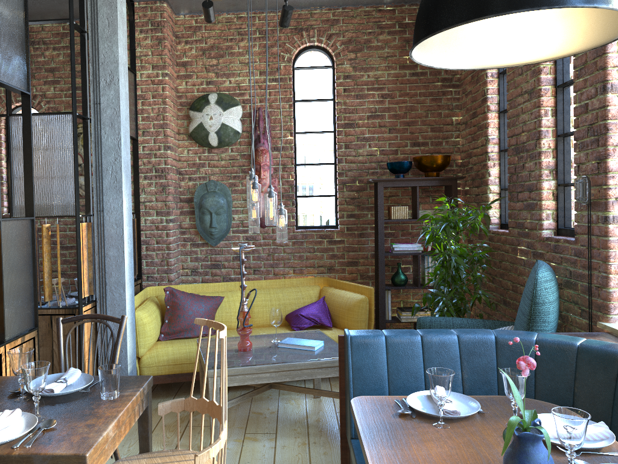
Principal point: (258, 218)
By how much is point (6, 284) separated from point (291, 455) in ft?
6.05

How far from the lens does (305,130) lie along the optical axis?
5.20m

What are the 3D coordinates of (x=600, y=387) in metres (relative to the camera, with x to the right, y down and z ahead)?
(1.42, 0.70, 2.21)

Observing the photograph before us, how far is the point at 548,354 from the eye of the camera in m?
2.39

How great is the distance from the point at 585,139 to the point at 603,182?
0.99ft

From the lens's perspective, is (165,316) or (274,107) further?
(274,107)

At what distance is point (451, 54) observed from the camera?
5.36 feet

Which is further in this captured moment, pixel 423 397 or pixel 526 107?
pixel 526 107

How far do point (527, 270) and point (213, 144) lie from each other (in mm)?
2883

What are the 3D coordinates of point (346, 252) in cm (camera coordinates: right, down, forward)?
(84, 32, 508)

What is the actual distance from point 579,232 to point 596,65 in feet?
2.91

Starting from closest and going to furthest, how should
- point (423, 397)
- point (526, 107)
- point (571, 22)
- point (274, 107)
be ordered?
point (571, 22) → point (423, 397) → point (526, 107) → point (274, 107)

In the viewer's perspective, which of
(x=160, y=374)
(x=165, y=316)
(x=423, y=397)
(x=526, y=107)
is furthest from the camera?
(x=165, y=316)

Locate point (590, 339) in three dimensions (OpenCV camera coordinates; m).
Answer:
(1.48, 0.54, 2.37)

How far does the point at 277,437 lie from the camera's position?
3349 millimetres

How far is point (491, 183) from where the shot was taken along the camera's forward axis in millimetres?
4311

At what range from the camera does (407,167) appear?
4.67 metres

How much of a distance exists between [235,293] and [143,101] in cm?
192

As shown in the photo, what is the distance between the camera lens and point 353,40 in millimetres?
5029

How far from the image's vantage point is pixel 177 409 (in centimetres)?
226

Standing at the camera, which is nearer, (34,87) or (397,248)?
(397,248)

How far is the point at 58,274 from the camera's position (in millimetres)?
3434

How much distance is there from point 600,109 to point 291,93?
2830 mm
